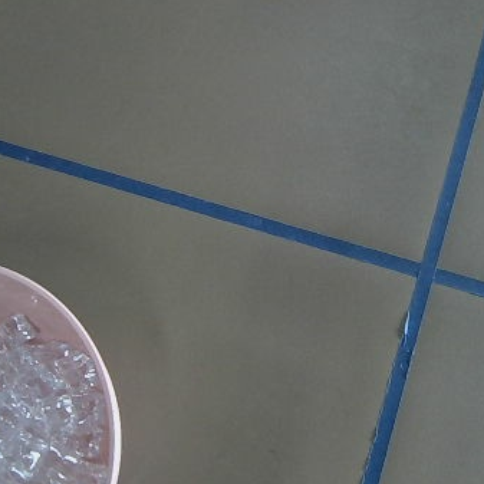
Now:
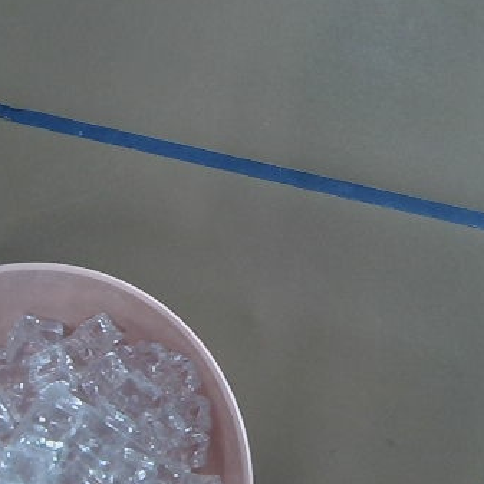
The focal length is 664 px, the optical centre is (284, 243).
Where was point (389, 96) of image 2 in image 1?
[301, 144]
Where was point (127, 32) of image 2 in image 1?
[78, 75]
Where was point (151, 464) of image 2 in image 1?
[44, 447]
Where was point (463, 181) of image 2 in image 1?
[359, 221]
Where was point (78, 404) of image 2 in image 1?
out of view
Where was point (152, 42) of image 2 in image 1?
[100, 85]
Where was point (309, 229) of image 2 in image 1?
[219, 254]
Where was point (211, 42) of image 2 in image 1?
[151, 88]
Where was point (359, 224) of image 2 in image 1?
[264, 253]
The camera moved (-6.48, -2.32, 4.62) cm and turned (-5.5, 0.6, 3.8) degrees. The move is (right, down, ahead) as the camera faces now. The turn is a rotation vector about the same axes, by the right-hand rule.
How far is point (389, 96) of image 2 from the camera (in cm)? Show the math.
In image 1: (301, 144)
Lens distortion: small
Corrected for the turn = (301, 144) rotated by (5.5, -0.6, -3.8) degrees = (285, 77)
Disparity in x = 285 - 389 = -104 px
Pixels from centre = 285 - 284 = 1 px
Depth = (focal length × move right - pixels from centre × move ahead) / disparity = (664 × (-6.48) - 1 × 4.62) / (-104) = (-4302.72 - 4.62) / (-104) = -4307.34 / (-104) = 41.4 cm
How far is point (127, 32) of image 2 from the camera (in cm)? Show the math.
In image 1: (78, 75)
Lens distortion: small
Corrected for the turn = (78, 75) rotated by (5.5, -0.6, -3.8) degrees = (51, 20)
Disparity in x = 51 - 127 = -76 px
Pixels from centre = 51 - 284 = -233 px
Depth = (focal length × move right - pixels from centre × move ahead) / disparity = (664 × (-6.48) - (-233) × 4.62) / (-76) = (-4302.72 - (-1076.46)) / (-76) = -3226.26 / (-76) = 42.5 cm
